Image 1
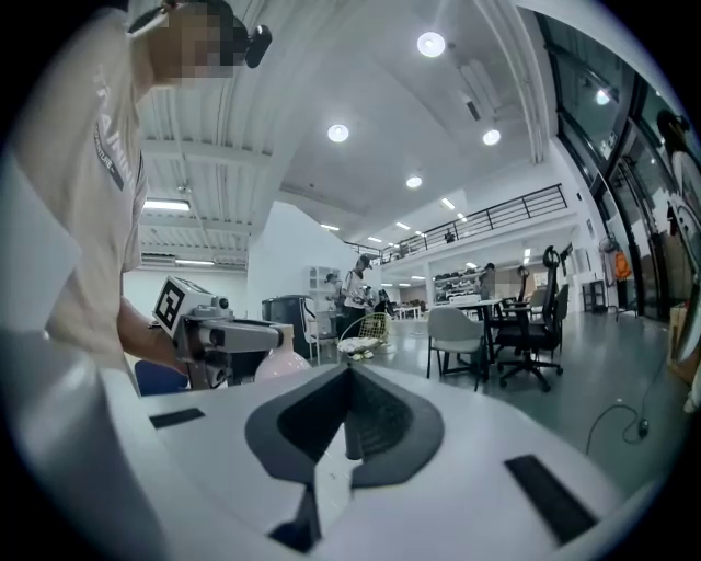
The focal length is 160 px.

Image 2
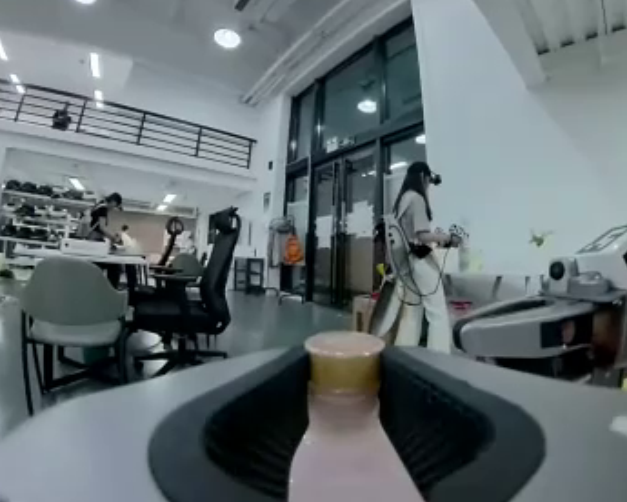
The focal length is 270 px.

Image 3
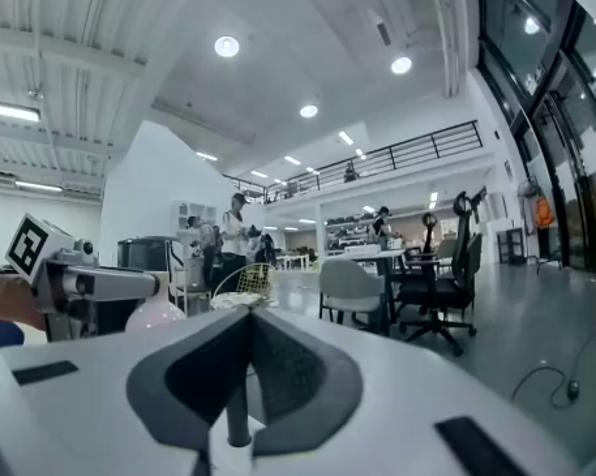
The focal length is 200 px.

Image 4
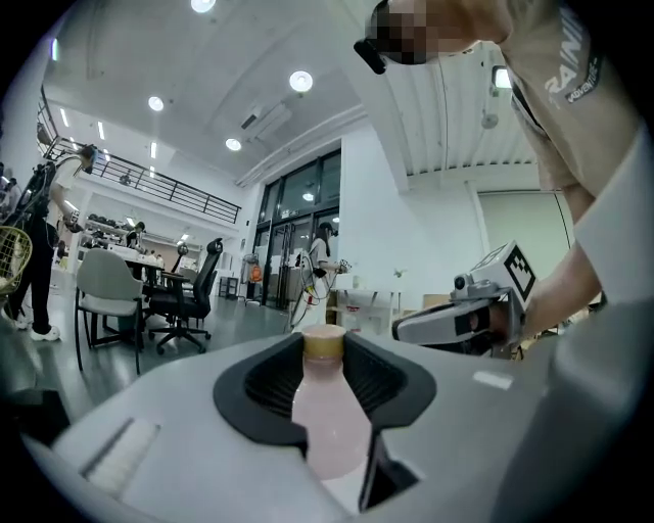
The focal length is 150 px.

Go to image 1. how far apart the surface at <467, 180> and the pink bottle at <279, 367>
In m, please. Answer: The Euclidean distance from the surface at <467, 180> to the pink bottle at <279, 367> measures 7.67 meters.
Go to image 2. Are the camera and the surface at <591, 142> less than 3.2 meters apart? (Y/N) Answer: Y
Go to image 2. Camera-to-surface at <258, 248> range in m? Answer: Looking through the camera, the surface at <258, 248> is about 5.94 meters away.
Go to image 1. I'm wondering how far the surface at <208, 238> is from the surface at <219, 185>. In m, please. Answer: The distance from the surface at <219, 185> to the surface at <208, 238> is 2.31 meters.
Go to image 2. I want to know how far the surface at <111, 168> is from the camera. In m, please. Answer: Along the camera's viewing axis, the surface at <111, 168> is 4.81 meters out.
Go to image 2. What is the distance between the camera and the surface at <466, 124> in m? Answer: The surface at <466, 124> is at a depth of 2.40 meters.
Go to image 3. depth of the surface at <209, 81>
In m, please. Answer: Measured from the camera, the surface at <209, 81> is 4.09 meters away.
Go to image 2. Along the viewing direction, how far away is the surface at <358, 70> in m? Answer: Along the camera's viewing axis, the surface at <358, 70> is 4.31 meters out.
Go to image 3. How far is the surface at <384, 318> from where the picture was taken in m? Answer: The distance between the camera and the surface at <384, 318> comes out to 1.58 meters.
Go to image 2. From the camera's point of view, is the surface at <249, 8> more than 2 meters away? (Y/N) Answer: Y
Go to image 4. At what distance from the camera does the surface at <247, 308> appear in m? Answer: Measured from the camera, the surface at <247, 308> is 3.68 meters away.
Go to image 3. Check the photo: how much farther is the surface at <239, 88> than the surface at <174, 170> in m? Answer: The surface at <239, 88> is more remote from the camera than the surface at <174, 170> by 1.13 meters.
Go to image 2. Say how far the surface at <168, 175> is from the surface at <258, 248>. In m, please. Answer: Measured in 3D, the distance from the surface at <168, 175> to the surface at <258, 248> is 2.46 meters.
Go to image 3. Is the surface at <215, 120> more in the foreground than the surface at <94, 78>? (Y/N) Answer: N
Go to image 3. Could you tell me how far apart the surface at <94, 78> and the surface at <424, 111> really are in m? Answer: The vector from the surface at <94, 78> to the surface at <424, 111> has a length of 7.54 meters.
